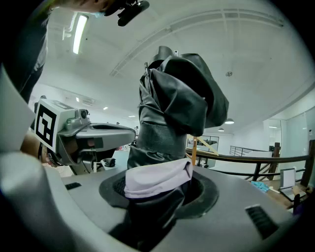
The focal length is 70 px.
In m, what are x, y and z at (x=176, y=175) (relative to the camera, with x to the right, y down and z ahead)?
(0.019, 0.050, 0.067)

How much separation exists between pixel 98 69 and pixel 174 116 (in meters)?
3.817

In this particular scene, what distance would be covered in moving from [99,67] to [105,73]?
421mm

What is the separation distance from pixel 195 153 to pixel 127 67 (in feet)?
10.649

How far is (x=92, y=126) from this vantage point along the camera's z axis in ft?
0.410

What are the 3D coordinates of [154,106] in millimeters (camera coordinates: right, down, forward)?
(-4, -24, 88)

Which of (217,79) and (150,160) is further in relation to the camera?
(217,79)

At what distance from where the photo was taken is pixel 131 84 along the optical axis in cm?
321.4

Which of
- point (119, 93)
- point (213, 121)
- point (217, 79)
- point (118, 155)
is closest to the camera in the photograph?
point (213, 121)

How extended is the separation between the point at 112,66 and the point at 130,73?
0.790 m

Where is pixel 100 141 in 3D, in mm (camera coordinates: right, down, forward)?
(-90, 24, 98)

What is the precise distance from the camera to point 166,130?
0.087 meters

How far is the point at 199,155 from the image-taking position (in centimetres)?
91.6

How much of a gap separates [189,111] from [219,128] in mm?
7232

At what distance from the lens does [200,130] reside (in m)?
0.085

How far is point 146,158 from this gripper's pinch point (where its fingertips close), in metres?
0.037

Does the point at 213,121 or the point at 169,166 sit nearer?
the point at 169,166

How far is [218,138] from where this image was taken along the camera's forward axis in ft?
19.928

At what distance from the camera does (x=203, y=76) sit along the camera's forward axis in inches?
2.87

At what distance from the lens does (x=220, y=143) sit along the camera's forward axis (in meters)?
5.857

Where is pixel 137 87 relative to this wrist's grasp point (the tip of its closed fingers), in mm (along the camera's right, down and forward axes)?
(-1027, -2017, 3337)

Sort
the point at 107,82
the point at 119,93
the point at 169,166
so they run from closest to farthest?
the point at 169,166
the point at 107,82
the point at 119,93

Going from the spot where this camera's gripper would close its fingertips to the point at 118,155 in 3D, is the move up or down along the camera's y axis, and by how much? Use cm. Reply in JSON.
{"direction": "down", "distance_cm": 42.3}

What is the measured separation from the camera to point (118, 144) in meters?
0.117

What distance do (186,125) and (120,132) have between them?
105mm

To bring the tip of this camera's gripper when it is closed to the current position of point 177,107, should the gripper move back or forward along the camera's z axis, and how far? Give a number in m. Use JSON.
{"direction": "back", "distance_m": 0.023}

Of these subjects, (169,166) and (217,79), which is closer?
(169,166)
